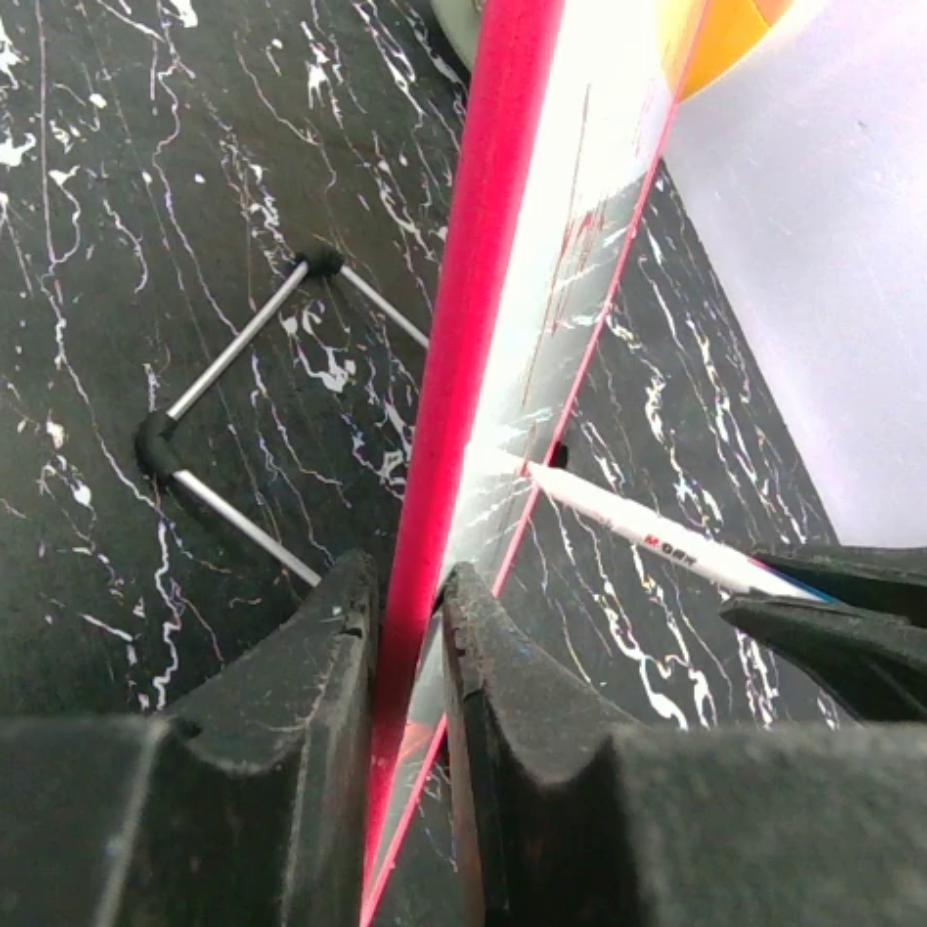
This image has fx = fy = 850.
The white marker at column 622, row 517 within 6 cm of the fingers' ends? (Y/N) Answer: N
